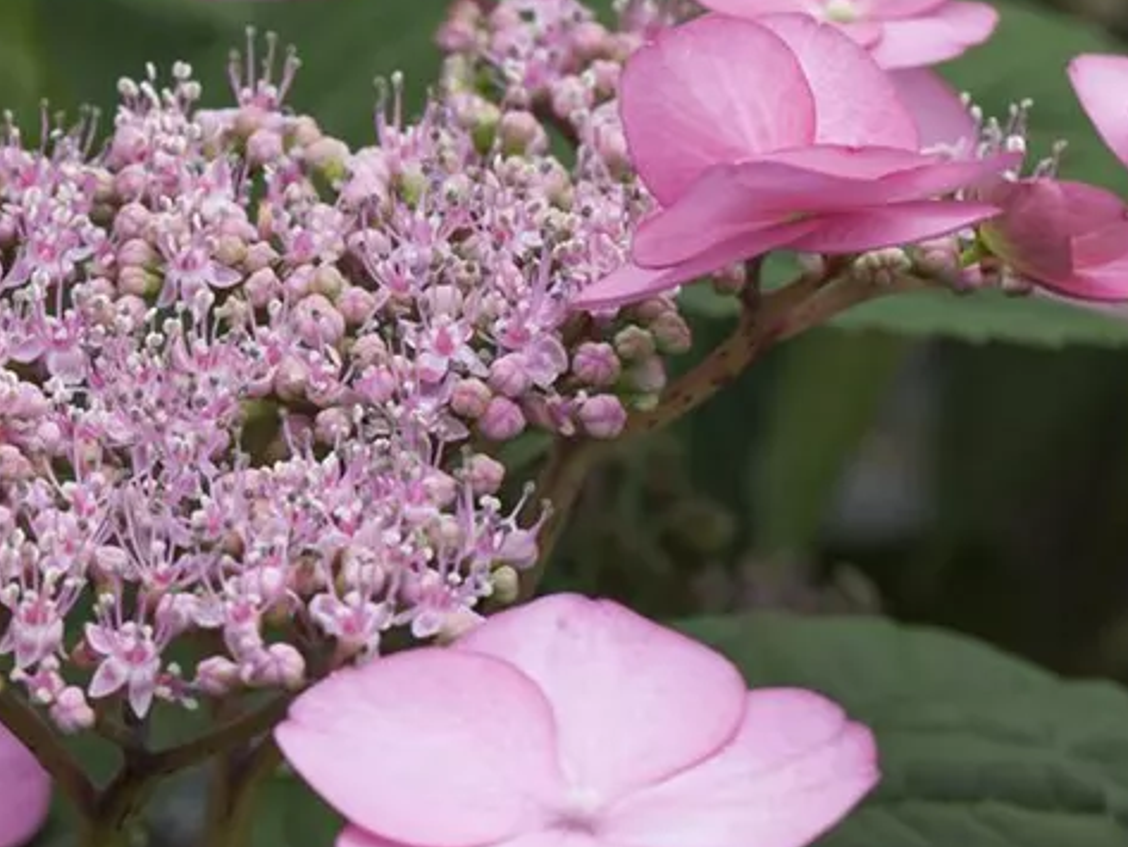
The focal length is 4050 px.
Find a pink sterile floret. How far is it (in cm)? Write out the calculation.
Location: (568, 771)
Endpoints: (301, 776), (874, 767)
Size in pixels = √((874 − 301)² + (776 − 767)²) = 573 px
Actual size ≈ 3.6 cm
Depth = focal length × actual size ÷ size in pixels = 4050 × 3.6 ÷ 573 = 25.4 cm
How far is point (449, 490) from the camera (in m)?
0.269
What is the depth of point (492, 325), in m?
0.276
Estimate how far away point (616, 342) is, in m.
0.277
